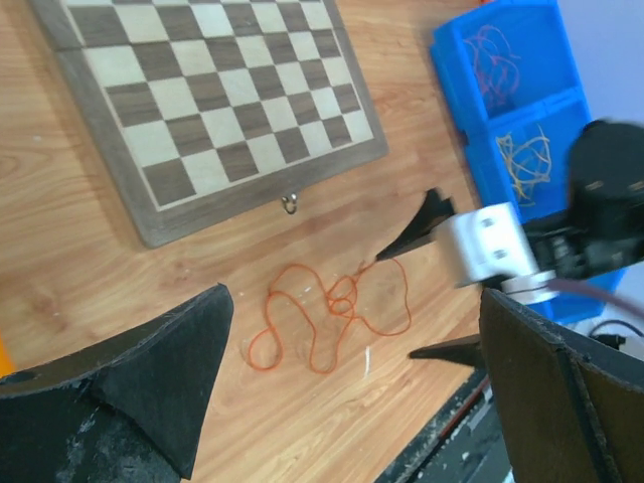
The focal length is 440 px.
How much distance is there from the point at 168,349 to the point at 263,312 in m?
0.295

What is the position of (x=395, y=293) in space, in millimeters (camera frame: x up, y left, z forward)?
(-60, -86, 500)

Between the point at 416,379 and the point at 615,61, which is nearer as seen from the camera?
the point at 416,379

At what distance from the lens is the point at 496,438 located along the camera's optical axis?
571mm

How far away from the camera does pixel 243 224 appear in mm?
395

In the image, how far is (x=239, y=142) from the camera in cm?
37.6

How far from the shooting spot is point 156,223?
32.5 cm

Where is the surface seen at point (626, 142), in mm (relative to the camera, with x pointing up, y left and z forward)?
(59, -181, 244)

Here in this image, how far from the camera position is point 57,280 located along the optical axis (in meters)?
0.304

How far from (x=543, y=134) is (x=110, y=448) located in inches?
31.73

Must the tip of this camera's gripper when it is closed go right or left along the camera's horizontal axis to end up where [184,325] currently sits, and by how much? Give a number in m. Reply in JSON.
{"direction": "left", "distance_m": 0.045}

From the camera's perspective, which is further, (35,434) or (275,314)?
(275,314)

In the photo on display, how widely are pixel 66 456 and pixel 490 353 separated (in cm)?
11.1

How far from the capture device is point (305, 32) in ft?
1.440

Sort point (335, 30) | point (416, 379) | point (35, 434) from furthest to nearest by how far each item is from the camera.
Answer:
point (416, 379) > point (335, 30) > point (35, 434)

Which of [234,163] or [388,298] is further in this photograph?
[388,298]

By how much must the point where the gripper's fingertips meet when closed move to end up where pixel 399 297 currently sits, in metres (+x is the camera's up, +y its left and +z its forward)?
(-0.047, -0.081, 0.355)

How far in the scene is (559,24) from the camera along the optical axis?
658mm

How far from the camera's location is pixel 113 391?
0.080m

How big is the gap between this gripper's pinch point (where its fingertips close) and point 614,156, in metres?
0.201

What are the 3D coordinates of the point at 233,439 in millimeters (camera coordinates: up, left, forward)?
(-162, 71, 360)

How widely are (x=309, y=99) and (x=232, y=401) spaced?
0.940 feet

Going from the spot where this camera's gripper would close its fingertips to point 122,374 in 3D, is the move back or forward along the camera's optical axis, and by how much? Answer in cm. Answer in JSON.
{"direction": "back", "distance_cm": 6.6}

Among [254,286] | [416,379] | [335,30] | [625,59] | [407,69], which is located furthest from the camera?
[625,59]

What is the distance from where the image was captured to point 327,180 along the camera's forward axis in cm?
46.2

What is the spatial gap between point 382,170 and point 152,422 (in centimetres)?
45.4

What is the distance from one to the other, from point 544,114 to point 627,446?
59.7cm
